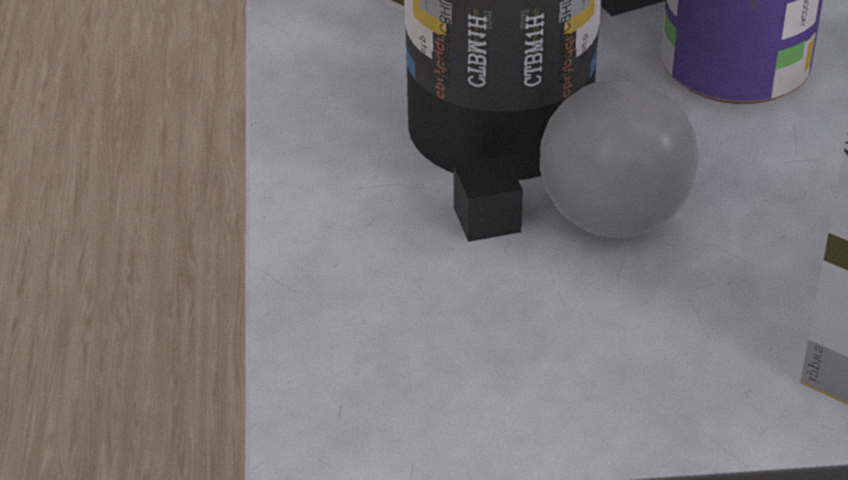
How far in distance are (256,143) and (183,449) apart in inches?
43.77

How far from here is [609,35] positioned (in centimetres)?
86.0

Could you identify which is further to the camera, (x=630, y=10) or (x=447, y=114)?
(x=630, y=10)

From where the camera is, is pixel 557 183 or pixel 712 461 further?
pixel 557 183

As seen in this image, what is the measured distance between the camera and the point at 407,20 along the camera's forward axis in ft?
2.474

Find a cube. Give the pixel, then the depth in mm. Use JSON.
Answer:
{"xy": [487, 198], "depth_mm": 728}

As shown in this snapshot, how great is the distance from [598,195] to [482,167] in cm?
6.3

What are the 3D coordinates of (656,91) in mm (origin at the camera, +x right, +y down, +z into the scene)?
(99, -63, 714)

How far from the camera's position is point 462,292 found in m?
0.717

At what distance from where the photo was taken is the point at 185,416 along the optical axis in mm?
1895

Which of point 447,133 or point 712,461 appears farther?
point 447,133

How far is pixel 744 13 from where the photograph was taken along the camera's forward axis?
77.6cm

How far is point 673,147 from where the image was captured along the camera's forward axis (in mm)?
701

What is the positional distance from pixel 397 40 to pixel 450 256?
0.551 ft

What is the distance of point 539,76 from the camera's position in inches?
29.02

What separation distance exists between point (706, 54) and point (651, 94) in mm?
100

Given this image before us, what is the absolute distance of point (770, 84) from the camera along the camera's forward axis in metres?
0.804

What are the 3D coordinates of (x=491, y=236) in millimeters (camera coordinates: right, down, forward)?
(30, -2, 743)
